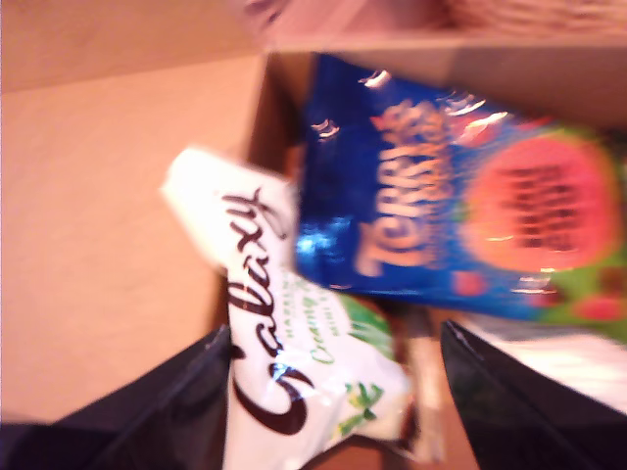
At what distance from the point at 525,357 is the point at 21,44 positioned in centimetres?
27.4

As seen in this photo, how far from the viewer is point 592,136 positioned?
0.203 metres

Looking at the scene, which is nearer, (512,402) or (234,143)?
(512,402)

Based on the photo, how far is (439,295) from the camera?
17.5 cm

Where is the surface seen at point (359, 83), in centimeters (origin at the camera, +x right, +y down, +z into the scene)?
(1.8, -7.1, 20.2)

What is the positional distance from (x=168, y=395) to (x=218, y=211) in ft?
0.259

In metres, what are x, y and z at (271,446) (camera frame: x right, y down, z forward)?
(-0.014, 0.061, 0.132)

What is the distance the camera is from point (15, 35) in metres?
0.209

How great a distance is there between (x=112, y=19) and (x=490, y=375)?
0.206 m

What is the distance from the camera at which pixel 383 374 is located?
15.4 centimetres

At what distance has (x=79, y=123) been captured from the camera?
20.5 centimetres

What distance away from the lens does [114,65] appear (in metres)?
0.212

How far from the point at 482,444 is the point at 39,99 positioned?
0.237 meters

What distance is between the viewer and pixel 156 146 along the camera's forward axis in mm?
193

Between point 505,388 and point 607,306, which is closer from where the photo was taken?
point 505,388

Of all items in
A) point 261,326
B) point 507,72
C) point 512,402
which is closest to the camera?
point 512,402

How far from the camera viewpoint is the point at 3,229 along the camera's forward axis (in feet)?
0.623

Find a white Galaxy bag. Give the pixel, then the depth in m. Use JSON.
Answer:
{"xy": [285, 343], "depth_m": 0.145}
